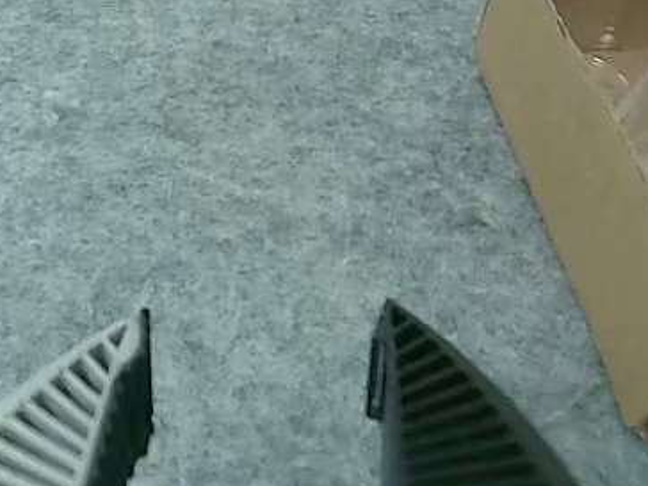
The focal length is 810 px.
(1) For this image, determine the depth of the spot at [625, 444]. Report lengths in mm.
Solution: 222 mm
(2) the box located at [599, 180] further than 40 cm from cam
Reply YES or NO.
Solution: NO
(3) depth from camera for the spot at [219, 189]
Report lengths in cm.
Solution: 25.8 cm
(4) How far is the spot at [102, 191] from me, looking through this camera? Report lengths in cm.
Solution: 25.2 cm
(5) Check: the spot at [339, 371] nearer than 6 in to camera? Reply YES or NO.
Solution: NO
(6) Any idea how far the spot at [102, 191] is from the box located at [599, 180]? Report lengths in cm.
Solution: 14.6 cm
